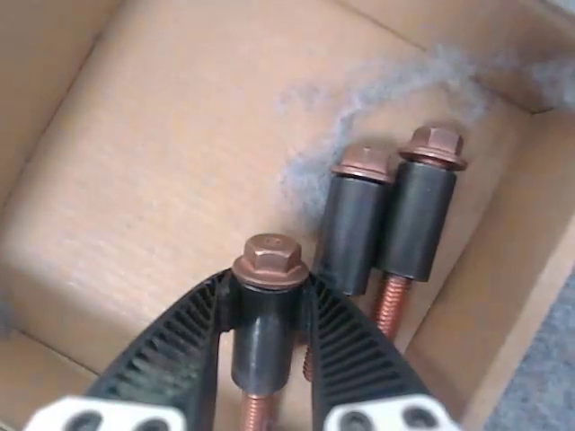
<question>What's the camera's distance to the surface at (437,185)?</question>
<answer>0.126 m</answer>
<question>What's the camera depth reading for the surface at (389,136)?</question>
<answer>0.142 m</answer>
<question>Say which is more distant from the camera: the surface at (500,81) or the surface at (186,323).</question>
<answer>the surface at (500,81)</answer>
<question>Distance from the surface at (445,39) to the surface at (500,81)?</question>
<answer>0.023 m</answer>
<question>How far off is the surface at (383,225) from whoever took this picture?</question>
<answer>0.134 m</answer>
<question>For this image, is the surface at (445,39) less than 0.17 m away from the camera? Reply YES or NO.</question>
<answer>YES</answer>
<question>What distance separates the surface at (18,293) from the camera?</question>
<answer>0.147 m</answer>
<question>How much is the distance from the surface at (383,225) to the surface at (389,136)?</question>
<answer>0.032 m</answer>
